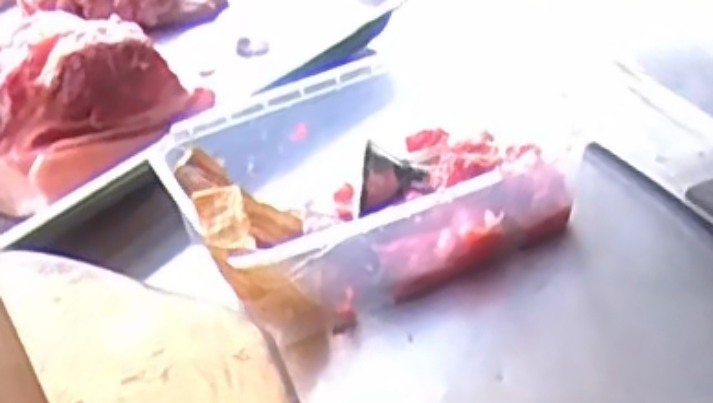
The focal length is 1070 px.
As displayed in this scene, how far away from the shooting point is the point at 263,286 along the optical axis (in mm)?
599

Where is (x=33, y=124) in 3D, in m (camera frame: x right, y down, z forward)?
(-0.221, -0.053, 0.723)

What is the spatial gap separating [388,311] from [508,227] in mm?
96

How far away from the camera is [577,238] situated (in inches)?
27.09

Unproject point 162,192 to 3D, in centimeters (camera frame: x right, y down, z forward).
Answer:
(-11.9, -0.6, 64.9)

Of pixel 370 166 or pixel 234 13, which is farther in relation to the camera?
pixel 234 13

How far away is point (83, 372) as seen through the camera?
1.613 feet

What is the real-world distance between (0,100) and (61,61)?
4.9 centimetres

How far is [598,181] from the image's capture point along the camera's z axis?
0.726 m

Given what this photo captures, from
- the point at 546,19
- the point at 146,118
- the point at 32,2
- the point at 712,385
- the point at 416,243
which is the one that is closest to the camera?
the point at 712,385

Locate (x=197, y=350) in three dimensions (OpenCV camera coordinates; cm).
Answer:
(-7.5, 7.0, 50.0)

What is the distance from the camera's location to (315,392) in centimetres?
62.2

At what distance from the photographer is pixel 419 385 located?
61.1cm

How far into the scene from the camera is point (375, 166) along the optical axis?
68.8 cm

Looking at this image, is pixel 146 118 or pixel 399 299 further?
pixel 146 118

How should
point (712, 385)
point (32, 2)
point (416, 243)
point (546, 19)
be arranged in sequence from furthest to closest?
point (546, 19) → point (32, 2) → point (416, 243) → point (712, 385)

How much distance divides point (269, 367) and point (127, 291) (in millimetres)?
98

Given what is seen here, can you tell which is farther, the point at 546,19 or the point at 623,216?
the point at 546,19

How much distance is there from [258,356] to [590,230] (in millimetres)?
283

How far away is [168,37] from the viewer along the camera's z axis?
94.0 cm

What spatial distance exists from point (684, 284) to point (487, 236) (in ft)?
0.396

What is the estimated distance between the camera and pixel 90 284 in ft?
1.790

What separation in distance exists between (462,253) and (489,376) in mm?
84
